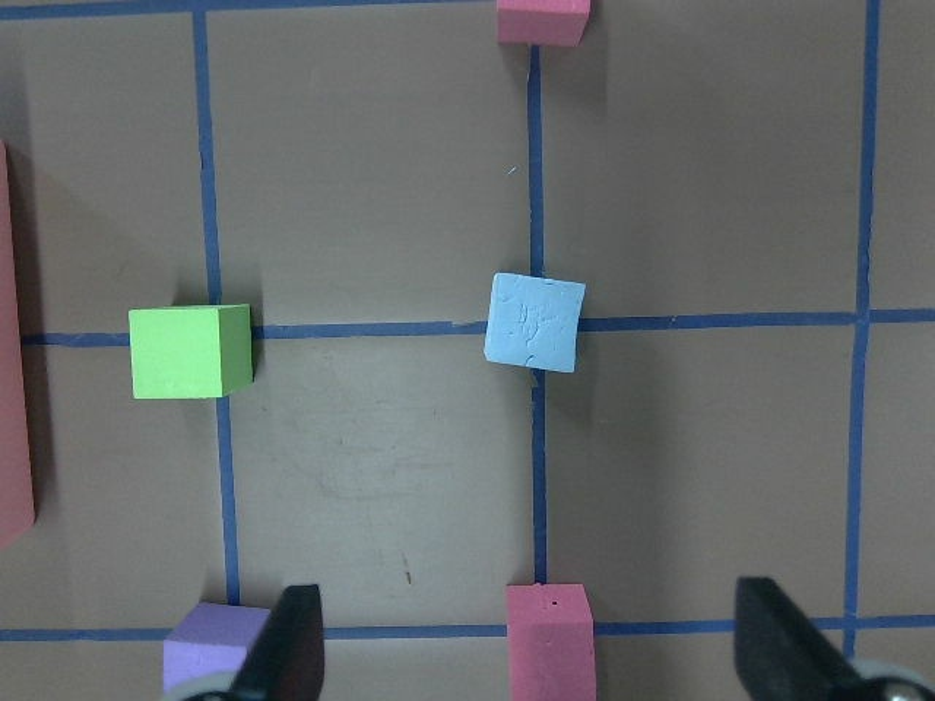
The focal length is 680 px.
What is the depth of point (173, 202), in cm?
50.0
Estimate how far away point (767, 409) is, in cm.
50.9
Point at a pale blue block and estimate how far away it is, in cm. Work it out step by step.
Position in the image: (533, 310)
Edge pixels: (528, 366), (540, 277)
Span in pixels = sqrt((540 - 528)^2 + (366 - 277)^2) = 90 px
Actual span: about 5.9 cm
Depth = focal length * actual span / span in pixels = 680 * 5.9 / 90 = 44.6 cm
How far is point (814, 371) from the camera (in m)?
0.506
